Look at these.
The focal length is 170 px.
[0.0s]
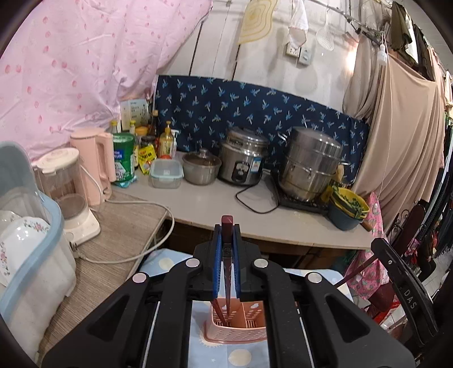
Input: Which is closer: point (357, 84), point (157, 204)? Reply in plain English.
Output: Going with point (157, 204).
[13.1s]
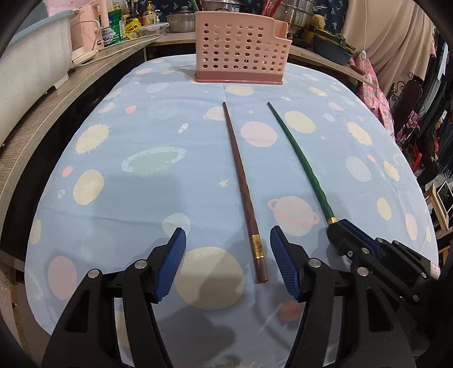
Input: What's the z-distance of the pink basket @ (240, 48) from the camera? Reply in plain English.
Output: Depth: 0.244 m.
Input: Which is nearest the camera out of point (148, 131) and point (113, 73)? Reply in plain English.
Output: I'd say point (148, 131).
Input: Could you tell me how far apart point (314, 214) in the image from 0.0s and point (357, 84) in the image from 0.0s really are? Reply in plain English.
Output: Around 0.959 m.
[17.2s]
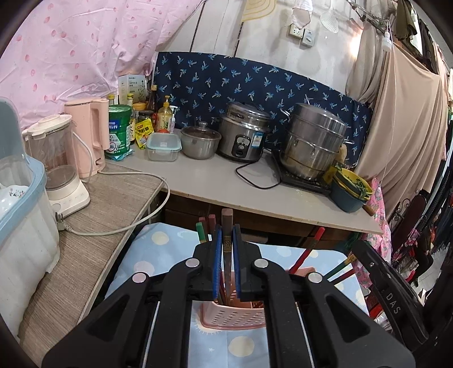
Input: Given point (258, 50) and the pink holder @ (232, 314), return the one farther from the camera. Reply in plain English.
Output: Point (258, 50) is more distant.
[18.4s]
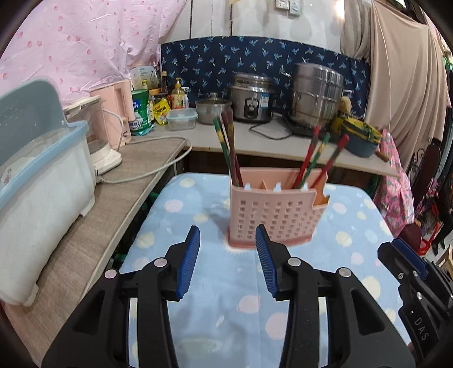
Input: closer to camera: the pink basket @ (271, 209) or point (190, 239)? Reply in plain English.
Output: Point (190, 239) sits closer.
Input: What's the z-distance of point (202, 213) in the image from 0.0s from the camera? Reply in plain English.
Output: The depth is 0.640 m.
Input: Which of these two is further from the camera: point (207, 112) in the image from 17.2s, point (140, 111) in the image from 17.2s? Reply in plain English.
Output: Point (207, 112) in the image from 17.2s is farther.
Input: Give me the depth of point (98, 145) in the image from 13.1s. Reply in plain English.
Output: Its depth is about 0.187 m.
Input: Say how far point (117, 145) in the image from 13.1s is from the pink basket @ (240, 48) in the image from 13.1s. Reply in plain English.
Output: Close to 0.260 m.
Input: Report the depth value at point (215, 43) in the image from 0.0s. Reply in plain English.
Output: About 0.864 m from the camera.
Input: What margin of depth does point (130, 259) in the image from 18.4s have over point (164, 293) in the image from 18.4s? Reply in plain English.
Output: Approximately 0.228 m.
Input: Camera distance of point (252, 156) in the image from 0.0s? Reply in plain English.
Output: About 0.800 m.
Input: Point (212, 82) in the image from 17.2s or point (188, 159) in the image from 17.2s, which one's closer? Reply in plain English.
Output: Pretty sure it's point (188, 159) in the image from 17.2s.
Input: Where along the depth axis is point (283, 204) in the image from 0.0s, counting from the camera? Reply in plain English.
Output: Roughly 0.785 m.
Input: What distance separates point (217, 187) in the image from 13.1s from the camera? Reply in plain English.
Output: The depth is 0.165 m.
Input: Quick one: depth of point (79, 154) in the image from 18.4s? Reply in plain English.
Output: About 0.232 m.
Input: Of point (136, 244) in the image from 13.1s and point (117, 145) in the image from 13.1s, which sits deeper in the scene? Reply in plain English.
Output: It's point (117, 145) in the image from 13.1s.
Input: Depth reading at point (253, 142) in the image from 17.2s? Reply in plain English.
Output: Maybe 0.777 m.
